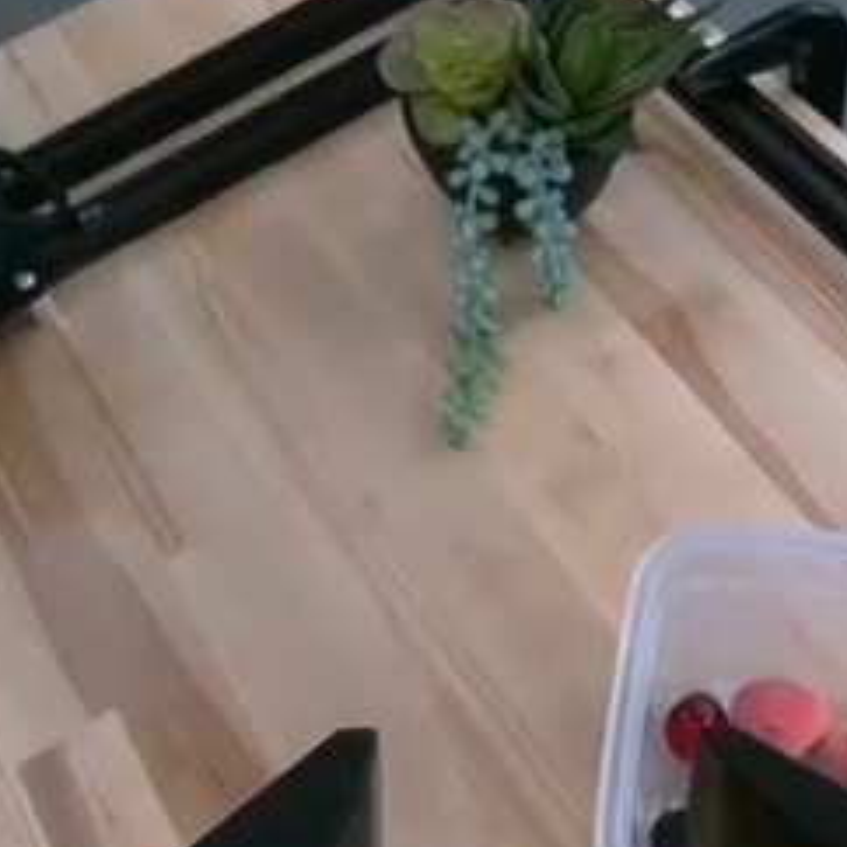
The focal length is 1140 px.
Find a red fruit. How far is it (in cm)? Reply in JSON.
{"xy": [775, 705], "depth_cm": 38.2}
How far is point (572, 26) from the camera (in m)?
0.437
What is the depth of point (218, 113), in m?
0.588
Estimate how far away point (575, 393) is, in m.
0.484
